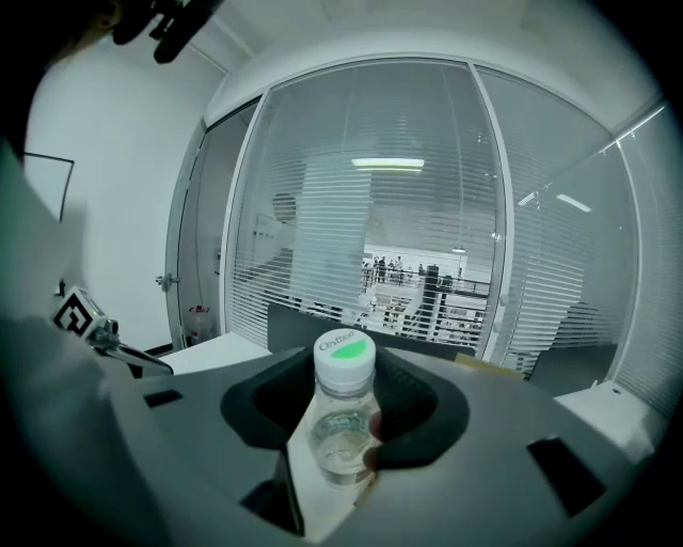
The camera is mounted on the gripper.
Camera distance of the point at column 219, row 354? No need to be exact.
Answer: Approximately 56cm.
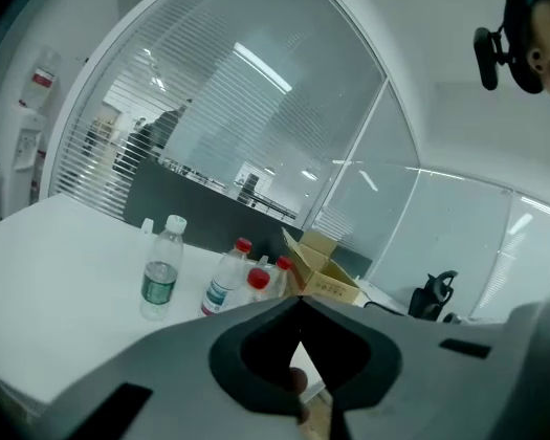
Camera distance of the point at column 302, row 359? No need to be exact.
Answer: Approximately 36cm.
